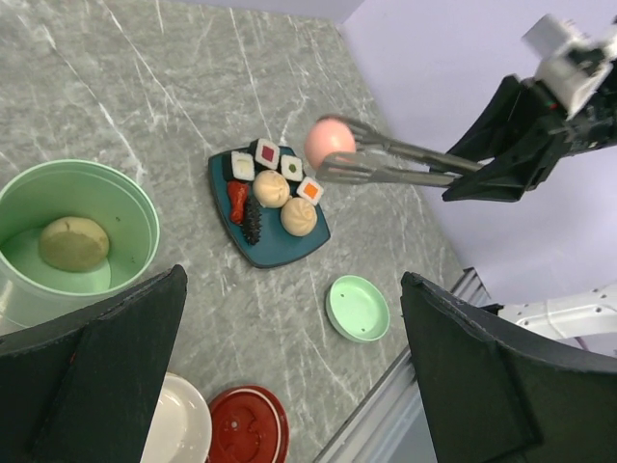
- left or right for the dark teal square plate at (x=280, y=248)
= left
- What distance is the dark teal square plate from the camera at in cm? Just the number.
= 55.6
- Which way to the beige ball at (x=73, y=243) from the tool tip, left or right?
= left
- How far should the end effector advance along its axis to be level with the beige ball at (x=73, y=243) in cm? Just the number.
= 13.0
